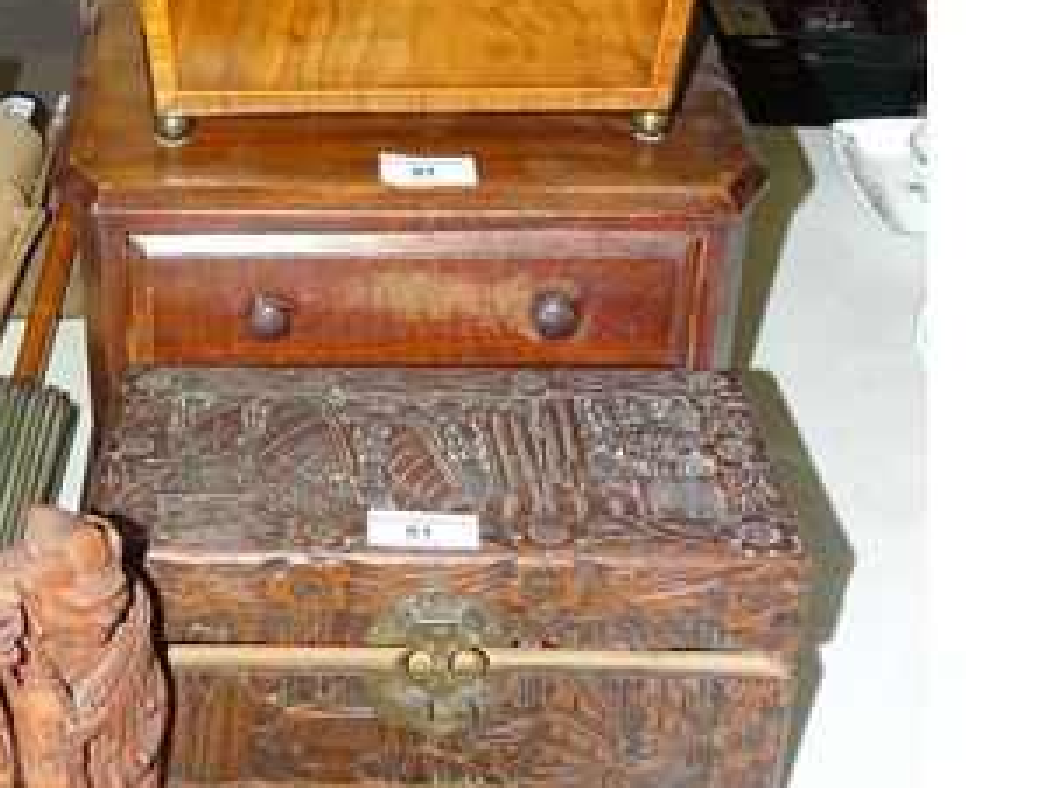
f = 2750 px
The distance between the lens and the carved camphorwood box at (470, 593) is 1.21 m.
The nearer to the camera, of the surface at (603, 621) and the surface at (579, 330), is the surface at (603, 621).
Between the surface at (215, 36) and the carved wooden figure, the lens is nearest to the carved wooden figure.
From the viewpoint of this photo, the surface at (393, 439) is 1.28 m away.
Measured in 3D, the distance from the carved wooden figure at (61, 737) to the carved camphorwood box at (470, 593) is 0.19 m.
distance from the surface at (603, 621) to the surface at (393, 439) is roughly 0.13 m
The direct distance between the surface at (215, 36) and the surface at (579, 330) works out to 0.24 m.
